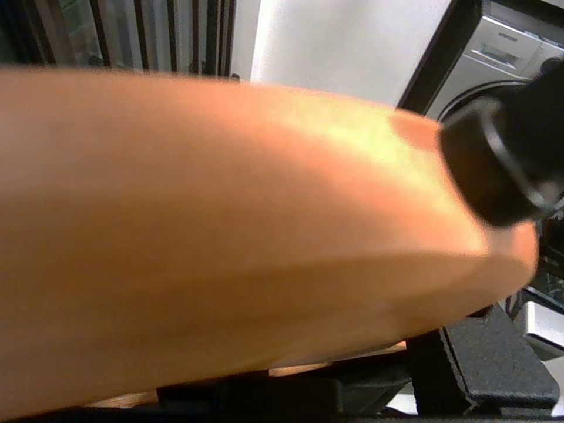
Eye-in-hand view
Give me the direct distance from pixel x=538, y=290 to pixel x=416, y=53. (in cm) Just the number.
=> 100.3
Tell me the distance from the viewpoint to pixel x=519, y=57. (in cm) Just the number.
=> 113.6
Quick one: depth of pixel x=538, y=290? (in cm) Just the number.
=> 53.8
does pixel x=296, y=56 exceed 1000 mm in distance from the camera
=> Yep
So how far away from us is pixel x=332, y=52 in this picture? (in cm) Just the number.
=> 139.6
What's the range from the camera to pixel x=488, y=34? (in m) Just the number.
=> 1.118
